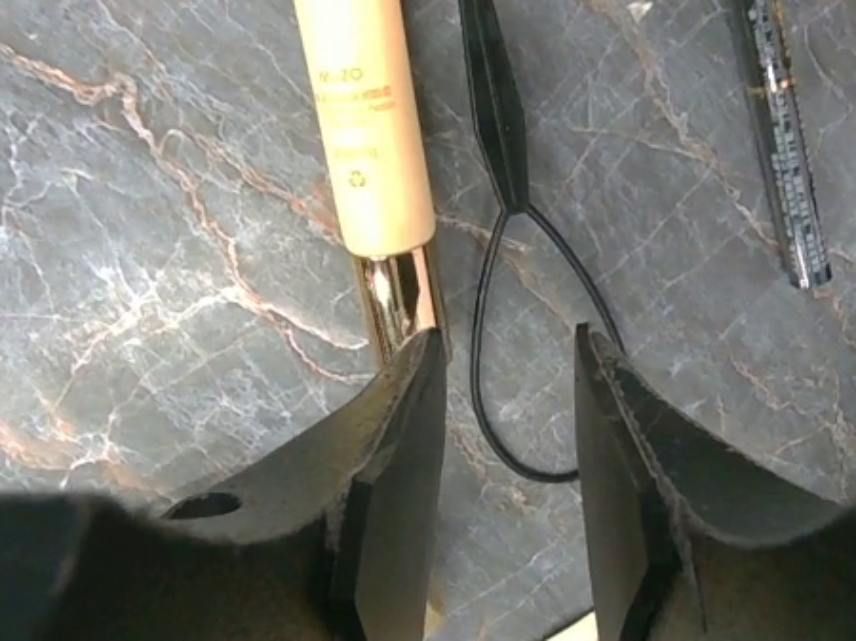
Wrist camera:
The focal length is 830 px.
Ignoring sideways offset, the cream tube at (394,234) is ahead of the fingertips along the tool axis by 2.3 centimetres.
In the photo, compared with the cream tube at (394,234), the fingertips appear lower.
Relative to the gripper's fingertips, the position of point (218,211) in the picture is higher.
